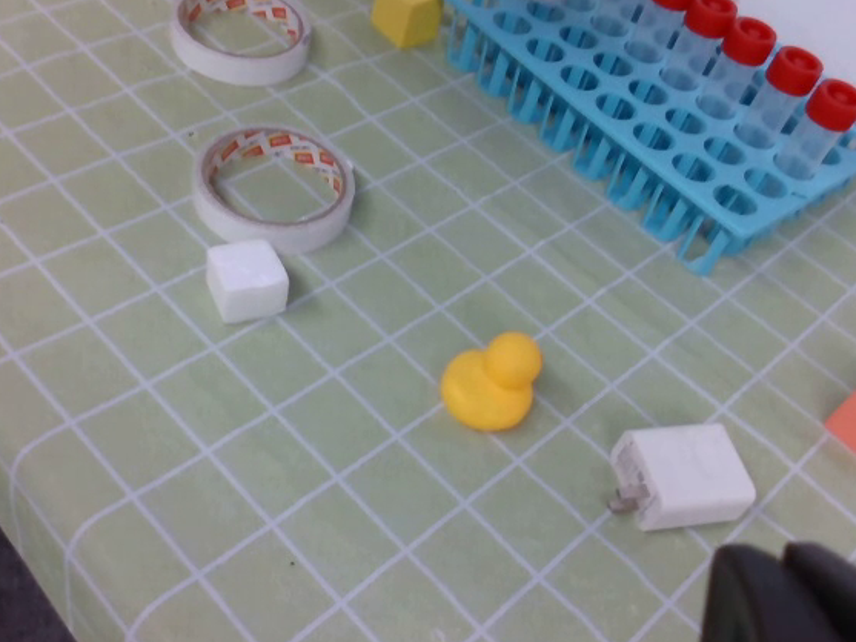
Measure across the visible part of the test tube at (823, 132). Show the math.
Actual span ≈ 2.5 cm
Edge pixels: (803, 118), (836, 142)
Span in pixels = √((836 - 803)² + (142 - 118)²) = 41 px
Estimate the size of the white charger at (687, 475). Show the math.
Actual span ≈ 6.0 cm
Edge pixels: (618, 482), (745, 471)
Span in pixels = √((745 - 618)² + (482 - 471)²) = 127 px
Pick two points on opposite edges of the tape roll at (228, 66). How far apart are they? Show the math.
Actual span ≈ 8.9 cm
Edge pixels: (174, 17), (308, 53)
Span in pixels = √((308 - 174)² + (53 - 17)²) = 139 px
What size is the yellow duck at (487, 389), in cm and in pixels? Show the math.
Actual span ≈ 5.1 cm
Edge pixels: (448, 408), (541, 364)
Span in pixels = √((541 - 448)² + (408 - 364)²) = 103 px
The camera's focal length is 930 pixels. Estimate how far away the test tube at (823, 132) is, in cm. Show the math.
Distance = focal length · actual span / span in pixels = 930 · 2.5 / 41 = 56.7 cm
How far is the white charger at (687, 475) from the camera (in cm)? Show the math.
Distance = focal length · actual span / span in pixels = 930 · 6.0 / 127 = 43.9 cm
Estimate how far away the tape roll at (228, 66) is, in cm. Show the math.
Distance = focal length · actual span / span in pixels = 930 · 8.9 / 139 = 59.5 cm
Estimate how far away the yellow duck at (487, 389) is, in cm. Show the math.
Distance = focal length · actual span / span in pixels = 930 · 5.1 / 103 = 46.0 cm
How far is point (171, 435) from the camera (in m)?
0.44
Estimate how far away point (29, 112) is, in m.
0.55
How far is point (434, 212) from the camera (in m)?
0.57
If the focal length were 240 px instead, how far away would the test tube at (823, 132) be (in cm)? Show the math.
Distance = focal length · actual span / span in pixels = 240 · 2.5 / 41 = 14.6 cm
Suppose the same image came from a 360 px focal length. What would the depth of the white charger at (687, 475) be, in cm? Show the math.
Distance = focal length · actual span / span in pixels = 360 · 6.0 / 127 = 17.0 cm
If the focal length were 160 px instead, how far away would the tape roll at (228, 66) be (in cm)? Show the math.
Distance = focal length · actual span / span in pixels = 160 · 8.9 / 139 = 10.2 cm
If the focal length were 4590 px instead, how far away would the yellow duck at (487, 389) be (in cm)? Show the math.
Distance = focal length · actual span / span in pixels = 4590 · 5.1 / 103 = 227.3 cm
